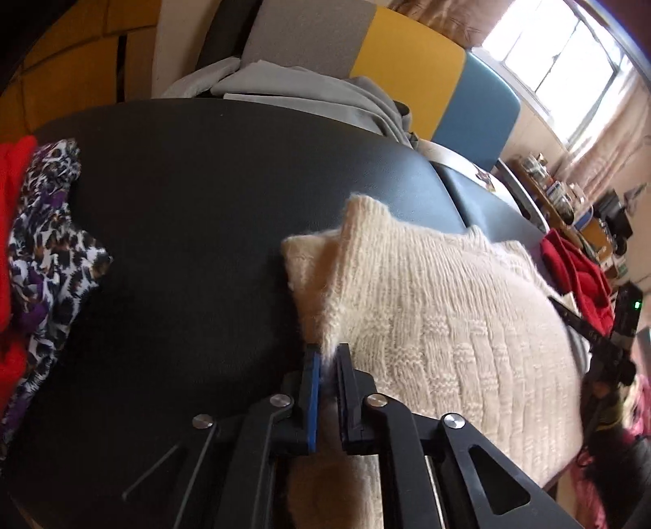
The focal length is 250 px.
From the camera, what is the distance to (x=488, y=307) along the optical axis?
0.18 metres

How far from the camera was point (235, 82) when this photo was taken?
46.5cm

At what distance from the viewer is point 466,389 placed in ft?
0.42

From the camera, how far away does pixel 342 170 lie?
0.27 meters

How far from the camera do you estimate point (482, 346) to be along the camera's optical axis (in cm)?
15.0

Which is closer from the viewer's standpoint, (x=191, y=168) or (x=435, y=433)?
(x=435, y=433)

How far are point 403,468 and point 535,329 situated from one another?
23.0 cm

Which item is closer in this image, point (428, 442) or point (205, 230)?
point (428, 442)

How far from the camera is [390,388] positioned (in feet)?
0.41

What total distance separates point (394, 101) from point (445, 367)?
33.74 inches

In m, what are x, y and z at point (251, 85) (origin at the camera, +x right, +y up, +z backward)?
(-0.188, 0.502, -0.472)

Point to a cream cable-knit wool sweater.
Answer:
(440,333)

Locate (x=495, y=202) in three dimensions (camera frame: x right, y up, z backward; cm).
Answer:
(35.7, 16.5, -41.6)

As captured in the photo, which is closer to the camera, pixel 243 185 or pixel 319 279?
pixel 319 279

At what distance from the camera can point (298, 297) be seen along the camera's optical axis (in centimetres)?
15.4

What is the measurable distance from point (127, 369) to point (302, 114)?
0.40 metres

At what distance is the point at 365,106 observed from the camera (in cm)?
55.3

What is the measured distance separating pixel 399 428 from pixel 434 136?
1.04m
